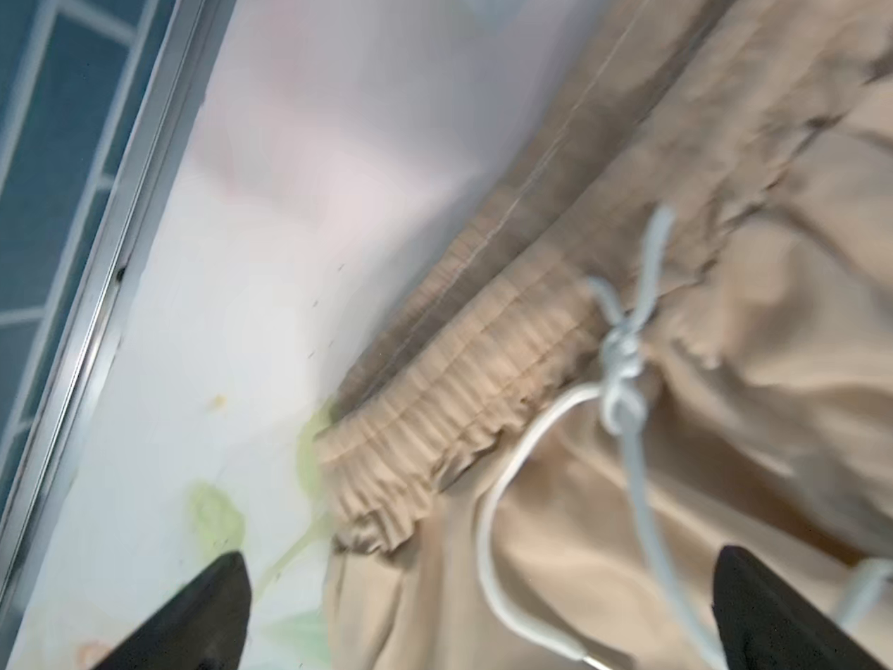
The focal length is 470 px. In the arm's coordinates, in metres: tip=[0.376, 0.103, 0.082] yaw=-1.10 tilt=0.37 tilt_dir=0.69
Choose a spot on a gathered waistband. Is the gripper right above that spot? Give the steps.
Gathered waistband: at (457, 406)
Where the gripper would land: (491, 430)
Error right in the image ≈ -0.012 m
Error up in the image ≈ 0.007 m
Image right, in the arm's axes = (cos(yaw), sin(yaw)) = (cos(-1.10), sin(-1.10)) = (0.454, -0.891)
Image up, in the arm's axes = (-sin(yaw), cos(yaw)) = (0.891, 0.454)
Move = error right · image right + error up · image up = -0.012 · (0.454, -0.891) + 0.007 · (0.891, 0.454) = (0.001, 0.014) m
Goal = tip + move = (0.376, 0.103) + (0.001, 0.014) = (0.377, 0.117) m
Distance to move = √(0.001² + 0.014²) = 0.014 m
Lined up (within 0.02 m)? 0.014 < 0.02, so yes
